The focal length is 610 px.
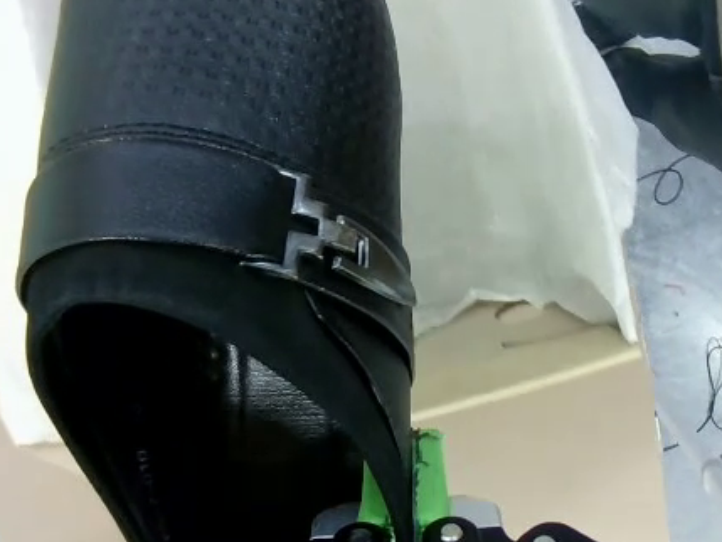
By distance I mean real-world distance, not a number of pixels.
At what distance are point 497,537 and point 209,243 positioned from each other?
0.070 metres

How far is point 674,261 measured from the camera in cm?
119.3

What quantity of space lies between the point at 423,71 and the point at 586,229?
0.310 ft

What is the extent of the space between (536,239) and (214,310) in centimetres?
21.8

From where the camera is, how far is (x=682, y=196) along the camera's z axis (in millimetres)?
1153

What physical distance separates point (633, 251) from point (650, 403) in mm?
914

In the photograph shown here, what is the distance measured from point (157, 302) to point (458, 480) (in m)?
0.355

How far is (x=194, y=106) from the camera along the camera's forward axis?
0.106 meters

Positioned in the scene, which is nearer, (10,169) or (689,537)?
(10,169)

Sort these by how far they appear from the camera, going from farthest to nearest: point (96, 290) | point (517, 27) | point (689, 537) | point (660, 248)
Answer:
point (689, 537)
point (660, 248)
point (517, 27)
point (96, 290)

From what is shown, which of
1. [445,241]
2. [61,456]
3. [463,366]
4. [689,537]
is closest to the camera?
[463,366]

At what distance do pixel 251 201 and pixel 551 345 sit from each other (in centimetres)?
20.1

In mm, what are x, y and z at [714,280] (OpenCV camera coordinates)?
(776, 19, 1196)

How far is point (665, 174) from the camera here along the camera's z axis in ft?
3.749

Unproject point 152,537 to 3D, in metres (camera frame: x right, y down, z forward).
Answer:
(-0.046, 0.056, 0.118)

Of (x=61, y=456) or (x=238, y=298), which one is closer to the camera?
(x=238, y=298)

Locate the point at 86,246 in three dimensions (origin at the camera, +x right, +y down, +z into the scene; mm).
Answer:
(-45, -4, 94)

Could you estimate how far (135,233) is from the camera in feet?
0.308

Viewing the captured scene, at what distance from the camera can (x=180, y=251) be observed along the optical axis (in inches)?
3.77

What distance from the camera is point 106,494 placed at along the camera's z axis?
0.375ft

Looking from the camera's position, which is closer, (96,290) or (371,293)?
(96,290)

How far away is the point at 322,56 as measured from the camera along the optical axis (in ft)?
0.403

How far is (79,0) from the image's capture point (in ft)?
0.392
